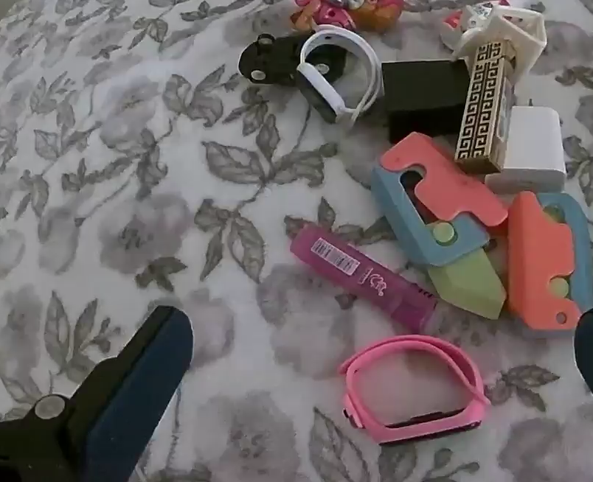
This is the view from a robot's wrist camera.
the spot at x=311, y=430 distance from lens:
8 inches
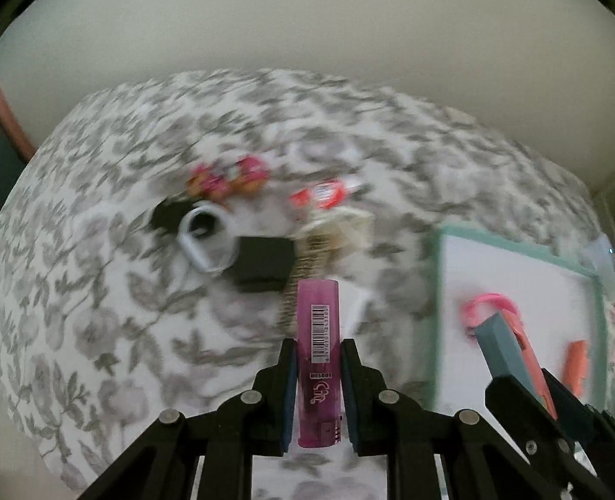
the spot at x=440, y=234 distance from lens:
8 inches
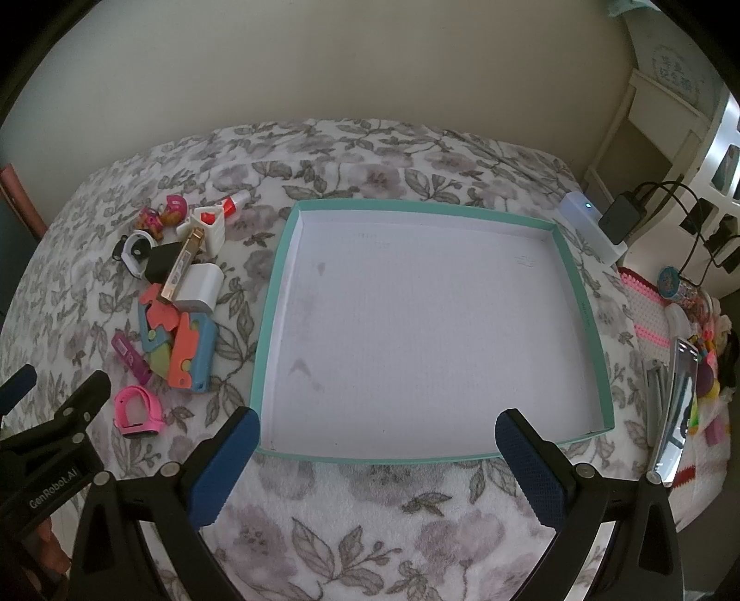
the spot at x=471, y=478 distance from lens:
7 inches
